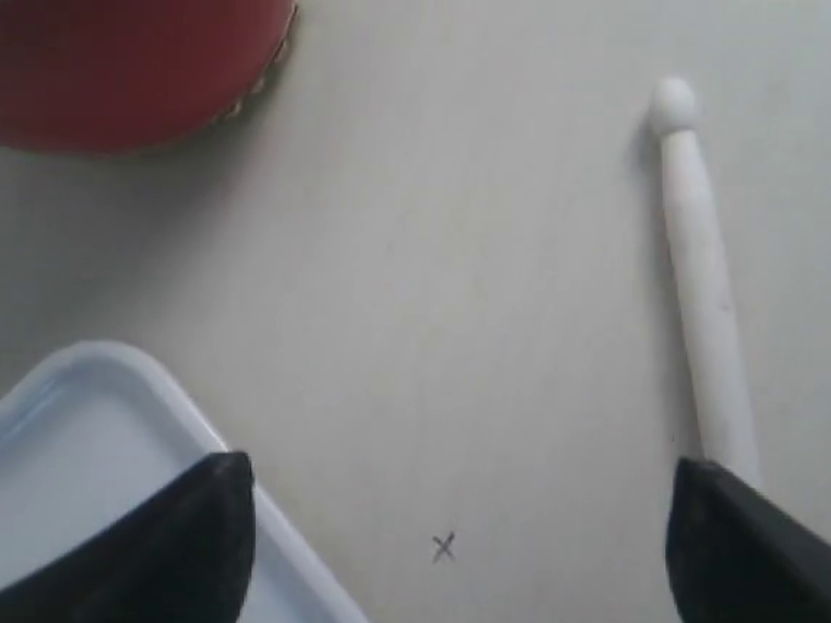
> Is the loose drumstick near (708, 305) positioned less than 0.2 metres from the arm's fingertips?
yes
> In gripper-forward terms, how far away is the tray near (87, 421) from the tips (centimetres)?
Still 11.2 centimetres.
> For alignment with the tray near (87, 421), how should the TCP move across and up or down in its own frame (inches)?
Move the gripper 5.0 inches to the left and 1.8 inches down.
